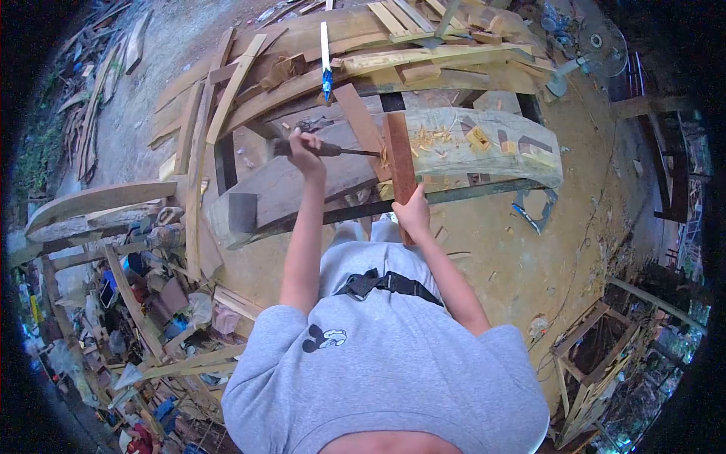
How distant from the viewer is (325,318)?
0.28 m

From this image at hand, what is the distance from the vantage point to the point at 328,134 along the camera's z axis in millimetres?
498

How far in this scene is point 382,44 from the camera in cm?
49.2

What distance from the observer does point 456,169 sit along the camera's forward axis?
52.5 centimetres

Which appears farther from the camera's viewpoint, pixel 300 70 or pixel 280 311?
pixel 300 70

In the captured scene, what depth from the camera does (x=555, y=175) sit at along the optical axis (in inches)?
20.94

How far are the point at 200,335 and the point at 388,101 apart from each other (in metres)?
1.76

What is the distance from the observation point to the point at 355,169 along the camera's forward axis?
50.9 centimetres

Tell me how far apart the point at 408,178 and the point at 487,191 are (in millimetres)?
283

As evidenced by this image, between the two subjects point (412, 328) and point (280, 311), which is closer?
point (412, 328)

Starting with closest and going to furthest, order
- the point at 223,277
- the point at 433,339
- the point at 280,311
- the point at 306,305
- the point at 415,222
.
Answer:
1. the point at 433,339
2. the point at 280,311
3. the point at 306,305
4. the point at 415,222
5. the point at 223,277

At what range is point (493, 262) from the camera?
4.186ft

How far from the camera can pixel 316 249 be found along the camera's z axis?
39.8 cm

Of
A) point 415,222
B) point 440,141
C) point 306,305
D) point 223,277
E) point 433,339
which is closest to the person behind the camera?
point 433,339

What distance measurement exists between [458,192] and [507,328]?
42.7 cm

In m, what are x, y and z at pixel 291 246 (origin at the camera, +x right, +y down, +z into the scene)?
(-0.121, 0.020, 0.379)

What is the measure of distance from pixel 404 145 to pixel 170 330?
4.889 ft

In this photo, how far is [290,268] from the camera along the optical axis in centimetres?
36.2

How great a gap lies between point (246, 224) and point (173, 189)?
128.4cm

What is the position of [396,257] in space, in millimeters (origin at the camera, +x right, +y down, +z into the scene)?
(62, 43, 431)

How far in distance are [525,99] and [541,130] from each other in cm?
18.5

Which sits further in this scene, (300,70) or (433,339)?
(300,70)

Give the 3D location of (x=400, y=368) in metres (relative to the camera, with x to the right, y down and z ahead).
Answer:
(0.036, 0.131, 0.200)
